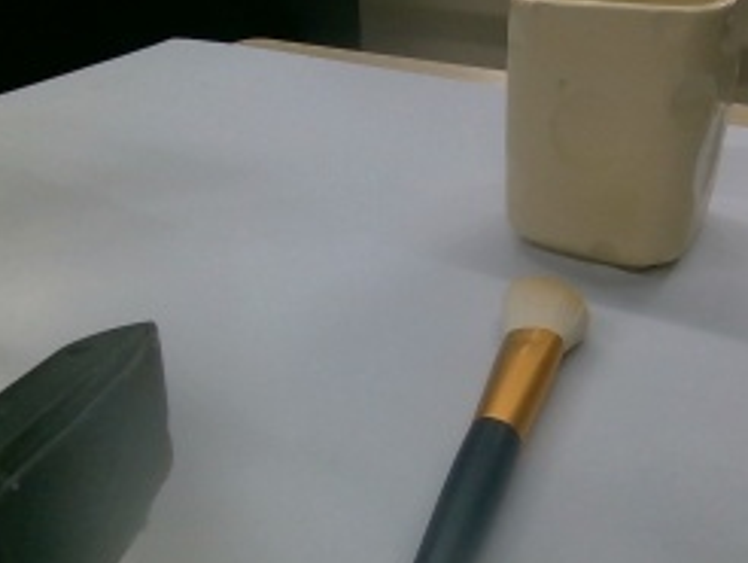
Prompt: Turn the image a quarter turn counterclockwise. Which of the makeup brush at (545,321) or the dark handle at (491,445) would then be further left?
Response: The makeup brush.

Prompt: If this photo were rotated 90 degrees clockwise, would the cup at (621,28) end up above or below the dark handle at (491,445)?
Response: Below.

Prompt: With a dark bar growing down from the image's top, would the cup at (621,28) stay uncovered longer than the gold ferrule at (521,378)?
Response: No.

